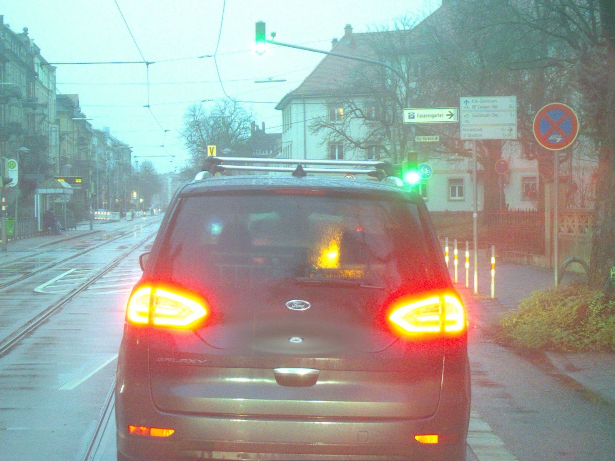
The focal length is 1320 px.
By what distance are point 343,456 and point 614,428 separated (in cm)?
433

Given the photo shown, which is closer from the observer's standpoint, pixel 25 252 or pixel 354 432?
pixel 354 432

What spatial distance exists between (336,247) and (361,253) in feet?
0.43

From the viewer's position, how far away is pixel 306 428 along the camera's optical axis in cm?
607

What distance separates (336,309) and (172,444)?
3.24ft

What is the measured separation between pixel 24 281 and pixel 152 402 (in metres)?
41.7

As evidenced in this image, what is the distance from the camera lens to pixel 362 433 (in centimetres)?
614

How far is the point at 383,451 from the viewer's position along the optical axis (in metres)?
6.07

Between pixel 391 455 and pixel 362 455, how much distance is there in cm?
14

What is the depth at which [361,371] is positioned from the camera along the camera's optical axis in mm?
6107

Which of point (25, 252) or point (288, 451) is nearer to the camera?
point (288, 451)

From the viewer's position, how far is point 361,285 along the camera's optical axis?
20.1ft

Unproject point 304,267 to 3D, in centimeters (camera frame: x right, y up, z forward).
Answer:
(-1, -17, 614)

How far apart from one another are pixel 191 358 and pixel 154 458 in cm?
50

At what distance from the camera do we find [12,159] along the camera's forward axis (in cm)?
4686

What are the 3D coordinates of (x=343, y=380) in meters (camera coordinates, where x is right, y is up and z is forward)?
(0.17, -0.69, 6.11)

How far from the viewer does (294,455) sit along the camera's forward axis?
19.8 feet

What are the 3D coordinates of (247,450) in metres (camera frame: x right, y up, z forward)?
(-0.28, -1.01, 6.09)

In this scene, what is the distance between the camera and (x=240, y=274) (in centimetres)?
620

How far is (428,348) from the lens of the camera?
6169 mm

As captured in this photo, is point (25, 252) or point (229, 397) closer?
point (229, 397)
